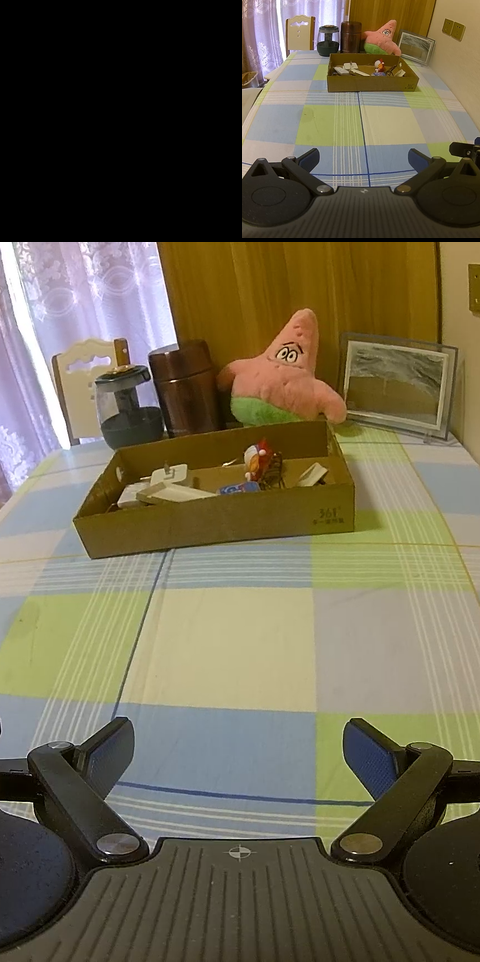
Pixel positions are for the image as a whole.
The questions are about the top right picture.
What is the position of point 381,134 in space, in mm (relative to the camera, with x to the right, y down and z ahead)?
(55, 40, 359)

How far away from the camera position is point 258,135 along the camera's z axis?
0.304 m

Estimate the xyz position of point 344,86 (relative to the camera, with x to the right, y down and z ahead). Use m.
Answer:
(-0.057, -0.110, 0.447)

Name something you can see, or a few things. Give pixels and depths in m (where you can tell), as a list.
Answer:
- pink star plush [382,39]: 0.606 m
- dark glass jar [328,40]
- brown canister [350,37]: 0.602 m
- chair [299,31]: 1.072 m
- shallow cardboard box [371,83]: 0.455 m
- white plug [350,65]: 0.540 m

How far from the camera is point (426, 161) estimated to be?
94mm

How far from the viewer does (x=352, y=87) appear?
455 mm

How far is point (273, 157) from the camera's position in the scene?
0.901 feet

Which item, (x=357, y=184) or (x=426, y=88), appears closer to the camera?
(x=357, y=184)

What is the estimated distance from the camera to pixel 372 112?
16.17 inches

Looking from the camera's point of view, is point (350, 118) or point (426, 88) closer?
point (350, 118)

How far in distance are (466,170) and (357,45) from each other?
0.726 meters

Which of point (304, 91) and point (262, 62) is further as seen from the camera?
point (262, 62)

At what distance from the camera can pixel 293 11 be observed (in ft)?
3.421

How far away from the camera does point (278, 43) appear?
1.268 m

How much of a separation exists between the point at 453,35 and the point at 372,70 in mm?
467

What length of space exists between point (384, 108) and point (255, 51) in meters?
1.914

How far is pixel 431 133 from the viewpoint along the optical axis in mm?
373

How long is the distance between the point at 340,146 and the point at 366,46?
0.565 metres
